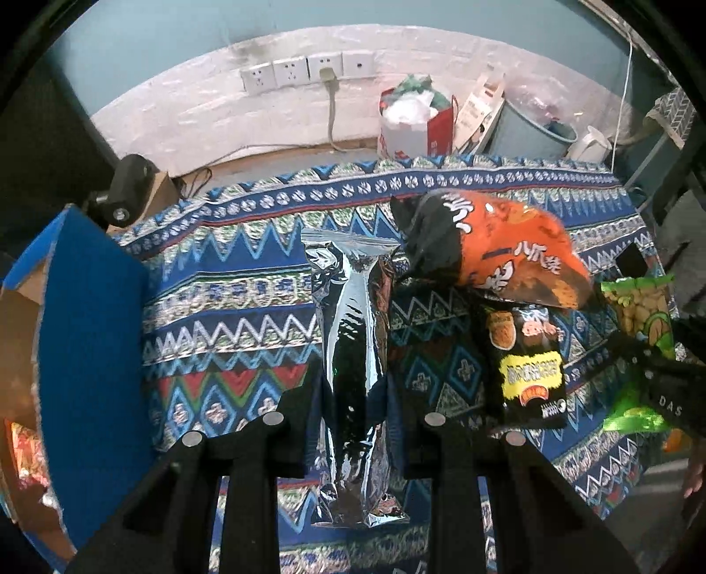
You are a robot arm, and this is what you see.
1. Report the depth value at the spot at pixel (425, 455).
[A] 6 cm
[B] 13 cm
A
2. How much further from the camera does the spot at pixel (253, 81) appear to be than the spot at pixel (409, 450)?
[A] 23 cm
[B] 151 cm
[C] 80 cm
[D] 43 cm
D
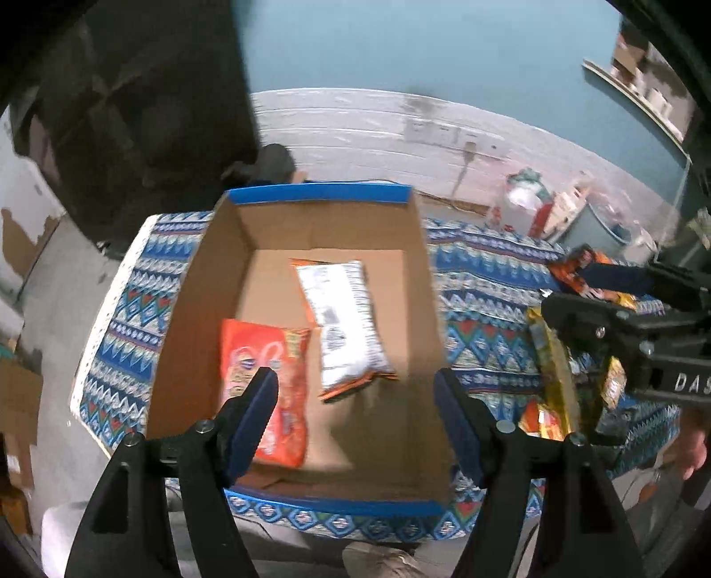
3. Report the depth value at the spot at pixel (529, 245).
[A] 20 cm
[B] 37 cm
B
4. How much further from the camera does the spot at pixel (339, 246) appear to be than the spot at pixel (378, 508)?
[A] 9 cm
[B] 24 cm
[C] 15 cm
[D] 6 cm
B
